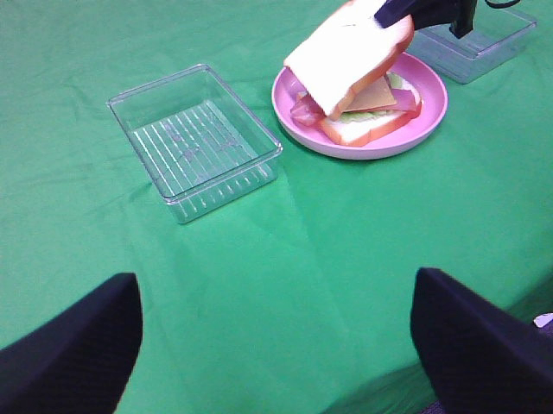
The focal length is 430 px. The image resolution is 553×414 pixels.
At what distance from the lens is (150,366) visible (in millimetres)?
352

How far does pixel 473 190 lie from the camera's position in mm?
454

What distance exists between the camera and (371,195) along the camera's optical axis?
1.495ft

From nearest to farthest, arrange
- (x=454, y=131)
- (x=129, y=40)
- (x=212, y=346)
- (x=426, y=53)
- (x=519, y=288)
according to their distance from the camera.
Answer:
(x=212, y=346)
(x=519, y=288)
(x=454, y=131)
(x=426, y=53)
(x=129, y=40)

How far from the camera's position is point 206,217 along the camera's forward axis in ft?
1.470

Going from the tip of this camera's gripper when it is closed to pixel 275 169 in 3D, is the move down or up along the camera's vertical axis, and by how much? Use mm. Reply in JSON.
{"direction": "up", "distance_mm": 52}

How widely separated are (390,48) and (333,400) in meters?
0.329

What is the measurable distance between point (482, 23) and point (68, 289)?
2.150 feet

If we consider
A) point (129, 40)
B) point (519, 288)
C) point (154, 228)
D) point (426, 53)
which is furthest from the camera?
point (129, 40)

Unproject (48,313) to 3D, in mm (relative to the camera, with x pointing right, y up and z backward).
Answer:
(-203, -113, -387)

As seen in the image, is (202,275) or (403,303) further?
(202,275)

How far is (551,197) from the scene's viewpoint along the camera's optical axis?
444mm

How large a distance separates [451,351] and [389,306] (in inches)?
11.44

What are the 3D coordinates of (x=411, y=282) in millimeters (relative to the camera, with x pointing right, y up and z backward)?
(125, -86, -389)

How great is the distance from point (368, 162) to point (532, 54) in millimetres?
322

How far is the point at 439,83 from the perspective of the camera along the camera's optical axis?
0.528m

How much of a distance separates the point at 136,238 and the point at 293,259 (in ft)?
0.527

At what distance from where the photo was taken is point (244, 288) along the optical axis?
39.3 centimetres

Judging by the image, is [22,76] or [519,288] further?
[22,76]

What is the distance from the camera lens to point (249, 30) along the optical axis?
27.16 inches

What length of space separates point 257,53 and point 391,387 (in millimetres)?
485

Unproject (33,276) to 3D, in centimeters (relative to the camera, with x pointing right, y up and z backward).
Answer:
(-23.1, -8.5, -41.2)

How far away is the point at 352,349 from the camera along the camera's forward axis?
0.353 meters

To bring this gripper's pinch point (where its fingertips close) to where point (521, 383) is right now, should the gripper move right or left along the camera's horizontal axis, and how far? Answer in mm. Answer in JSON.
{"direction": "right", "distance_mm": 42}

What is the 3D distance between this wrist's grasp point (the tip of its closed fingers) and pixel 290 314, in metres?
0.266

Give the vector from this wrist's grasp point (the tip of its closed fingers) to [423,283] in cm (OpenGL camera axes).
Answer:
(3.9, 0.7, 0.9)

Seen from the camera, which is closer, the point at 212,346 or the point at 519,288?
the point at 212,346
